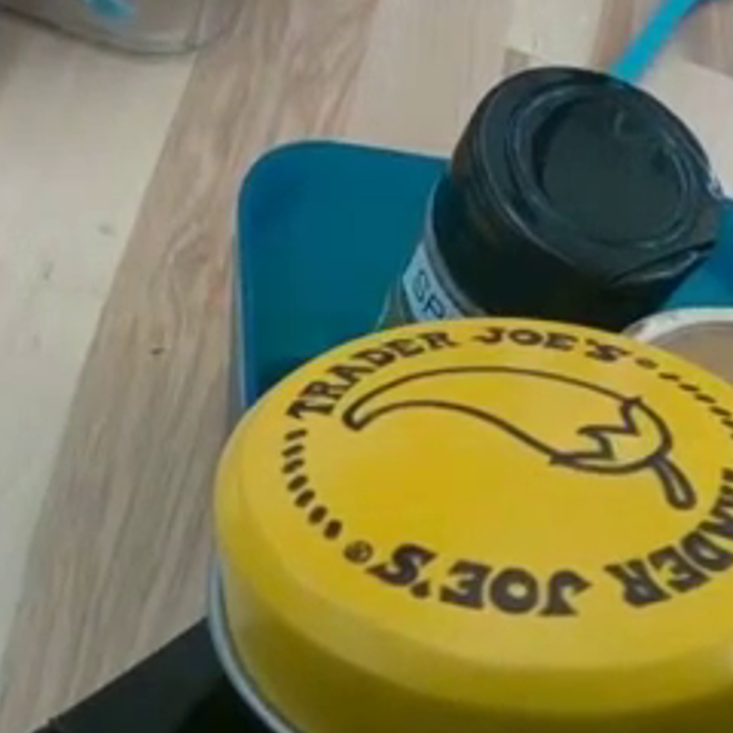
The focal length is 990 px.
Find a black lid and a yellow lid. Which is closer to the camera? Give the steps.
Black lid: pixel (575, 209), depth ≈ 15.4 cm
Yellow lid: pixel (529, 526), depth ≈ 6.8 cm
Depths: 6.8 < 15.4
Closer: yellow lid
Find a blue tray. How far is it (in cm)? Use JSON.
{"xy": [331, 193], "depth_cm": 21.4}
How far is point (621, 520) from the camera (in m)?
0.069
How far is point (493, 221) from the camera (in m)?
0.153
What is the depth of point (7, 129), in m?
0.256
